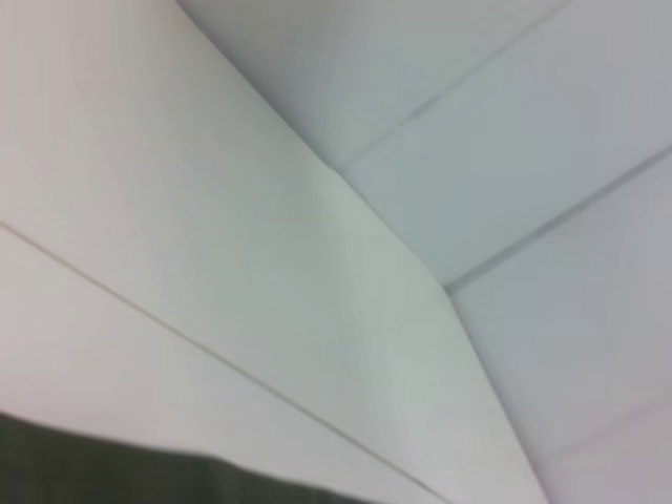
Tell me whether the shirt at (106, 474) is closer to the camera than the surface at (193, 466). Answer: yes
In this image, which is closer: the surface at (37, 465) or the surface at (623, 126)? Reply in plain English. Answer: Weighing the surface at (37, 465) against the surface at (623, 126) for camera distance, the nearer is the surface at (37, 465).
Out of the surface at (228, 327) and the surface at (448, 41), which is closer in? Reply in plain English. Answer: Of the surface at (228, 327) and the surface at (448, 41), the one in front from the camera's view is the surface at (228, 327).
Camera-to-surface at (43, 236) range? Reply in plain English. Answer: The distance from the camera to the surface at (43, 236) comes out to 339 mm.
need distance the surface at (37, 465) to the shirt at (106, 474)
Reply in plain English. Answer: The segment joining the surface at (37, 465) and the shirt at (106, 474) has a length of 33 mm.
